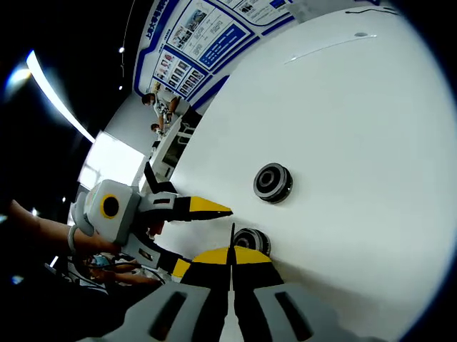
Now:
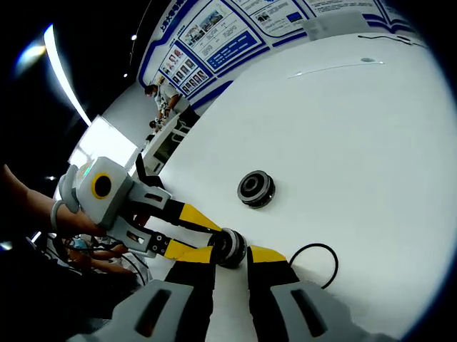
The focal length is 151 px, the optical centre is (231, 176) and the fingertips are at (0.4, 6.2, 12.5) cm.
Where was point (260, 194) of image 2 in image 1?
[278, 188]
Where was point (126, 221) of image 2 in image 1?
[138, 239]
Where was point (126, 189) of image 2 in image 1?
[134, 204]
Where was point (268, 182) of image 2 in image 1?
[284, 174]
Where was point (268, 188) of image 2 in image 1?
[286, 181]
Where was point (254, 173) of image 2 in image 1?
[268, 166]
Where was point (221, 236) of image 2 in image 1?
[242, 238]
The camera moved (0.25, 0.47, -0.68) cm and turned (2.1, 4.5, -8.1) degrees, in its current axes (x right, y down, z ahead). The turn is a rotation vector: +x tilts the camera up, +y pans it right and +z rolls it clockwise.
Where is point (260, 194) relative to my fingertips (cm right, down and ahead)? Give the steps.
Same point in image 1: (278, 188)
Lens distortion: small
Corrected for the turn = (278, 188) rotated by (-2.1, -4.5, 8.1) degrees = (263, 199)
Parallax in y = 199 - 194 = 5 px, too small to triangulate
Depth by eye ~ 15.3 cm
Right of the camera = (x - centre x) * depth / focal length = (260 - 231) * 15.3 / 151 = 2.9 cm
Down from the camera = (y - centre y) * depth / focal length = (194 - 176) * 15.3 / 151 = 1.8 cm
Offset = (right, down, depth) - fingertips = (2.9, 1.8, 15.3) - (0.4, 6.2, 12.5) = (2.5, -4.4, 2.8) cm
Is that point where the fingertips would close? no
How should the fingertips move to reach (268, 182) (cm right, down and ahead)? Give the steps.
Same point in image 1: (284, 174)
Lens distortion: small
Corrected for the turn = (284, 174) rotated by (-2.1, -4.5, 8.1) degrees = (270, 186)
Parallax in y = 186 - 182 = 4 px, too small to triangulate
Depth by eye ~ 15.7 cm
Right of the camera = (x - centre x) * depth / focal length = (268 - 231) * 15.7 / 151 = 3.8 cm
Down from the camera = (y - centre y) * depth / focal length = (182 - 176) * 15.7 / 151 = 0.6 cm
Offset = (right, down, depth) - fingertips = (3.8, 0.6, 15.7) - (0.4, 6.2, 12.5) = (3.4, -5.6, 3.2) cm
Is that point where the fingertips would close? no
